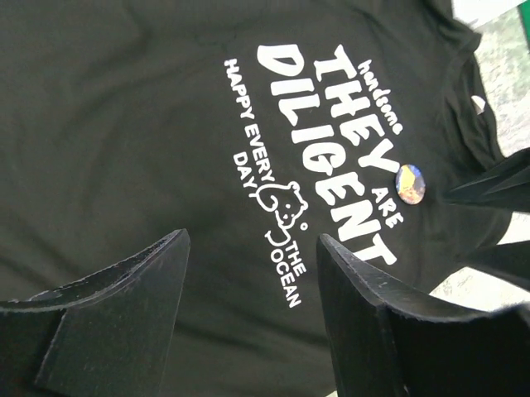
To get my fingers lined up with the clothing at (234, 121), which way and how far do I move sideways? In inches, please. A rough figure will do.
1 to the left
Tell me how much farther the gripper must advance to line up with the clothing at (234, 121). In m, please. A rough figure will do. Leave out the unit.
0.16
